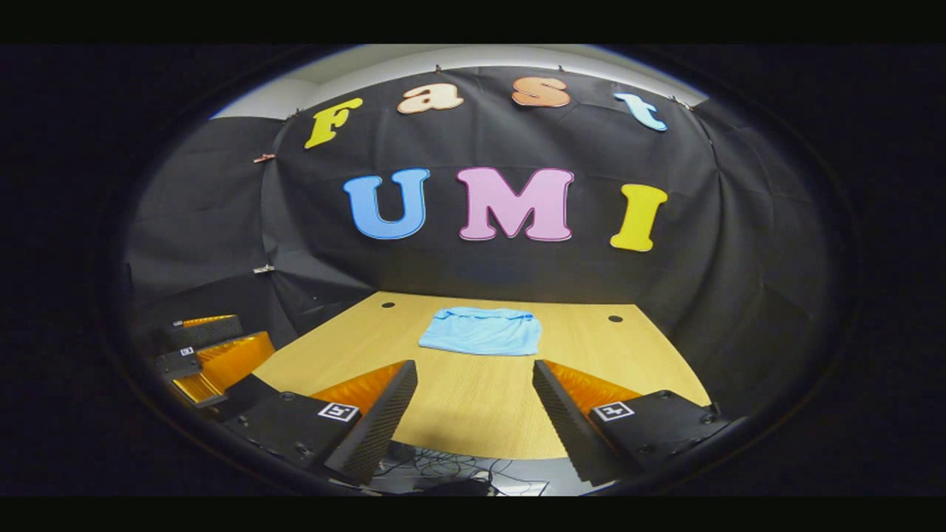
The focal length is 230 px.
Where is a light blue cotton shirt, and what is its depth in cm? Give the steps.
Position in the image: (477, 331)
Edges: (427, 330), (540, 332)
Span in pixels = sqrt((540 - 427)**2 + (332 - 330)**2) = 113 px
Real span ~ 36.6 cm
Distance = focal length * real span / span in pixels = 230 * 36.6 / 113 = 74.5 cm
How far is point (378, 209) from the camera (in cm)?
71.9
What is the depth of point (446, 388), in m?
0.449
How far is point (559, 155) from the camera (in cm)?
53.5
